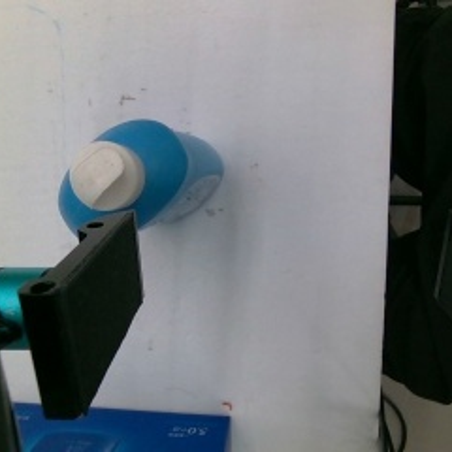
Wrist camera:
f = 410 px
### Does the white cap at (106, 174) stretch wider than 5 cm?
No.

